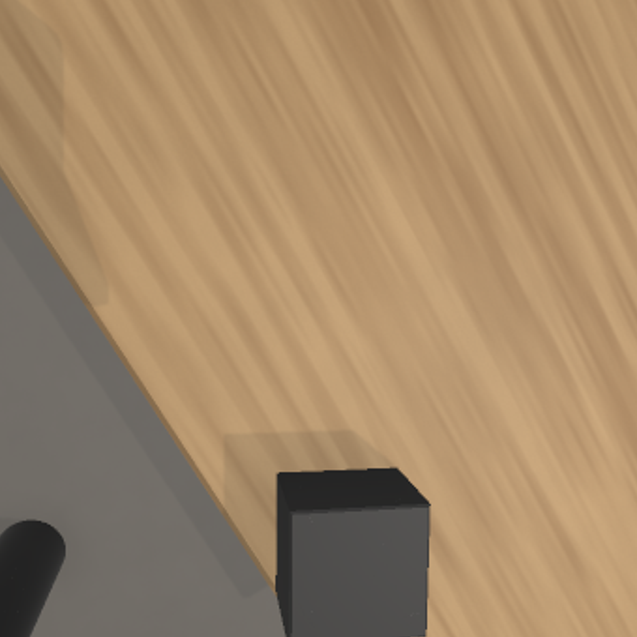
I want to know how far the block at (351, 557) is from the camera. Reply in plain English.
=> The camera is 21.8 centimeters from the block at (351, 557).
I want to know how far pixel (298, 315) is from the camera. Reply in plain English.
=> The camera is 25.2 centimeters from pixel (298, 315).
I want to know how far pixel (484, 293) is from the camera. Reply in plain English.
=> The camera is 26.0 centimeters from pixel (484, 293).
